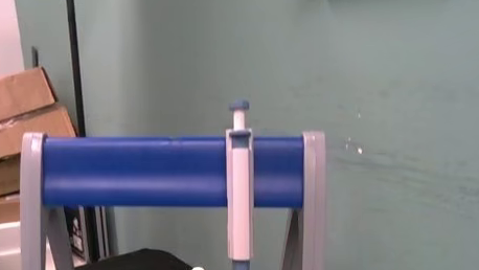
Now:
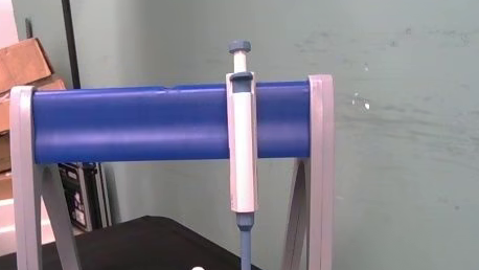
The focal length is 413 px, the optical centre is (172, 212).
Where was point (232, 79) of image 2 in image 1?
[232, 135]
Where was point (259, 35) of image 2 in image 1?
[257, 81]
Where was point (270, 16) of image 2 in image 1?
[268, 61]
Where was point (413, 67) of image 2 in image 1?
[403, 117]
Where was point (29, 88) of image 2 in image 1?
[40, 135]
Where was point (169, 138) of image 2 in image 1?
[171, 186]
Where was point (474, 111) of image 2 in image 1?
[460, 161]
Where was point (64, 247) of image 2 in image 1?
out of view
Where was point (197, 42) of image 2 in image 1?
[198, 80]
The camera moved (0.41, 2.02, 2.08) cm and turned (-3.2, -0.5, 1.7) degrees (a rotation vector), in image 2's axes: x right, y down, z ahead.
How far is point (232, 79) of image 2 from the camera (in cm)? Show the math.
Same point in image 1: (232, 135)
Lens distortion: small
With the camera's turn undone = (232, 135) rotated by (3.2, 0.5, -1.7) degrees = (234, 109)
Parallax in y = 109 − 79 = 30 px
Pixels from centre = 109 − 212 = -103 px
Depth = (focal length × move down − pixels from centre × move ahead) / parallax = (413 × 2.02 − (-103) × 2.08) / 30 = (834.26 − (-214.24)) / 30 = 1048.5 / 30 = 35.0 cm
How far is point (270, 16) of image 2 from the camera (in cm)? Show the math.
Same point in image 1: (268, 61)
Lens distortion: small
With the camera's turn undone = (268, 61) rotated by (3.2, 0.5, -1.7) degrees = (269, 31)
Parallax in y = 31 − 16 = 15 px
Pixels from centre = 31 − 212 = -181 px
Depth = (focal length × move down − pixels from centre × move ahead) / parallax = (413 × 2.02 − (-181) × 2.08) / 15 = (834.26 − (-376.48)) / 15 = 1210.74 / 15 = 80.7 cm
